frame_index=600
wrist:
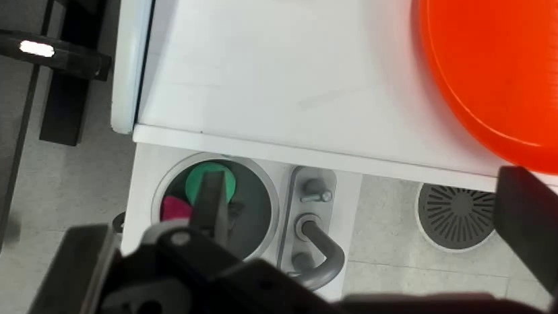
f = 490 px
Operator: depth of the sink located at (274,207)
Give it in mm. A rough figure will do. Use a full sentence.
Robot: In this image, the depth of the sink located at (274,207) is roughly 656 mm.
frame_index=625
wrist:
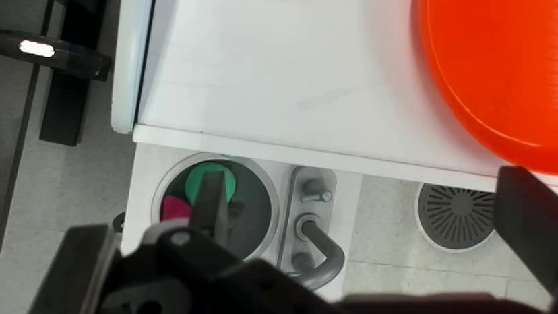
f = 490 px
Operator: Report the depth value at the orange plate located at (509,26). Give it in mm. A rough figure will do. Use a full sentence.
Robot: The orange plate located at (509,26) sits 271 mm from the camera.
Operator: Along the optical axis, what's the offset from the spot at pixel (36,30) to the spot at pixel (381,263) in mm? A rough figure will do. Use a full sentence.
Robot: The offset in depth of the spot at pixel (381,263) relative to the spot at pixel (36,30) is 873 mm.
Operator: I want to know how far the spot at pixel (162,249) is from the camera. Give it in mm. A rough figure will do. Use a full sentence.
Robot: By my estimate, the spot at pixel (162,249) is 112 mm from the camera.
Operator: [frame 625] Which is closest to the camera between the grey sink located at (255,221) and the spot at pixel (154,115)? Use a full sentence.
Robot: The nearer to the camera, of the grey sink located at (255,221) and the spot at pixel (154,115), is the spot at pixel (154,115).
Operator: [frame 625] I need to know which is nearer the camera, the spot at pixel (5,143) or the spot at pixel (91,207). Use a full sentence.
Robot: Of the spot at pixel (5,143) and the spot at pixel (91,207), the one in front from the camera's view is the spot at pixel (5,143).
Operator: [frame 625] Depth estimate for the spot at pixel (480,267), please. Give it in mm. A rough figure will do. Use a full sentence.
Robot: From where the picture was taken, the spot at pixel (480,267) is about 1246 mm away.
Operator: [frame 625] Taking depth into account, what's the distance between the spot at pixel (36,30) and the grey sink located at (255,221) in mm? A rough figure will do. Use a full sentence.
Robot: The spot at pixel (36,30) and the grey sink located at (255,221) are 409 mm apart.
